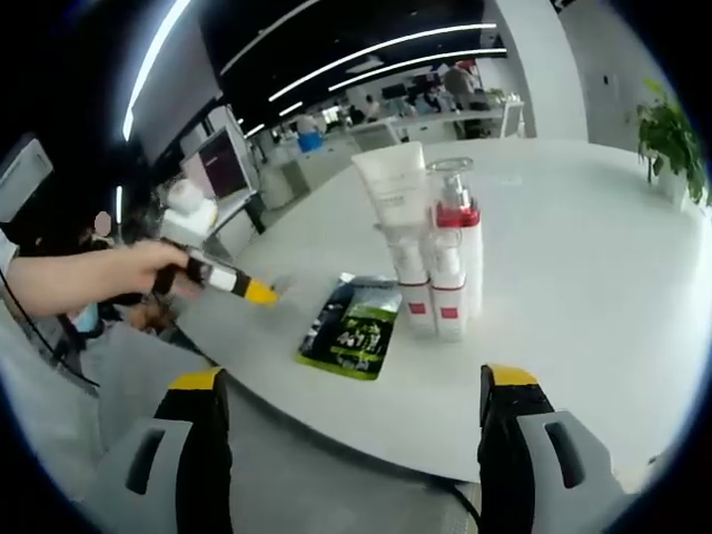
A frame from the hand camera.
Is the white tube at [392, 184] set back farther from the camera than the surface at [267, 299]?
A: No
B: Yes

A

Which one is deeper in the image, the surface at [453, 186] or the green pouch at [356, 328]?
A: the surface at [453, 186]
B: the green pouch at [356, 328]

B

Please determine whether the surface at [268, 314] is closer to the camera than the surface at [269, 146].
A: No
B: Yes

B

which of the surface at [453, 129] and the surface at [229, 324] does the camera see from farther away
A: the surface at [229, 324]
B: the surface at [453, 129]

B

